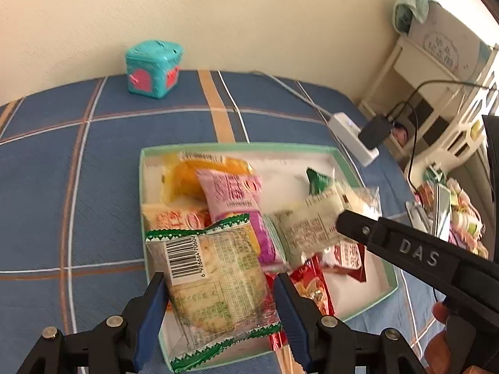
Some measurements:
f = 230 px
depth from camera for the barcode at (186, 265)
In m, please. Tell me briefly.
It's 0.104 meters away.

Quick one: is the barcode at (186, 265) under 0.03 meters wide? True or false?
True.

The green packet at (219, 292) and the tray: which one is nearer to the camera? Tell me briefly.
The green packet is closer to the camera.

